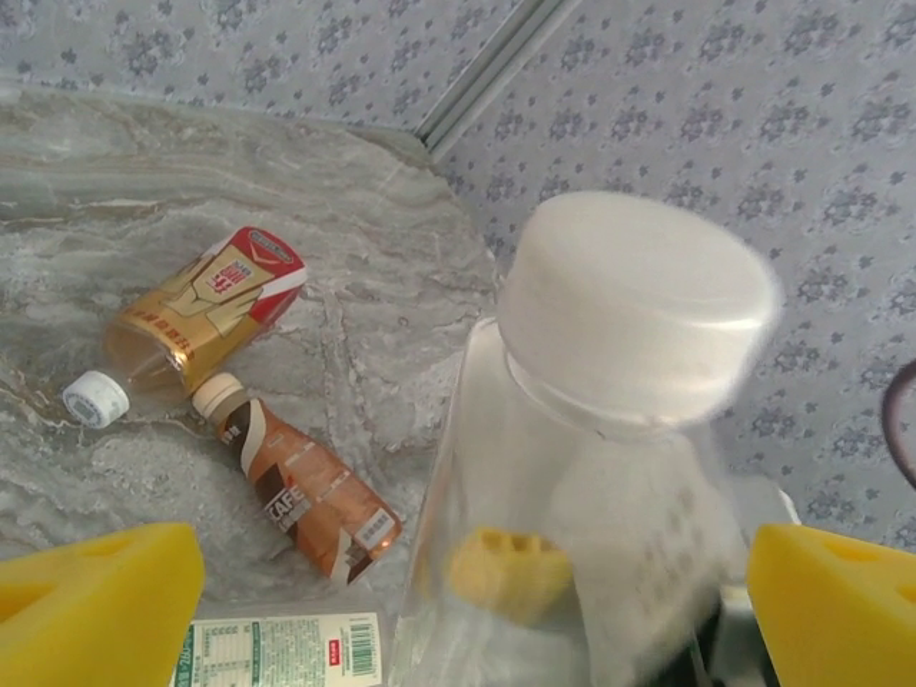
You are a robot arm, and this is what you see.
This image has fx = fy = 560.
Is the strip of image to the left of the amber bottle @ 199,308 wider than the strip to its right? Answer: no
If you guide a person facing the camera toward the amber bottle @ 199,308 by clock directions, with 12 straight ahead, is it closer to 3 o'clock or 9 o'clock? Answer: 3 o'clock
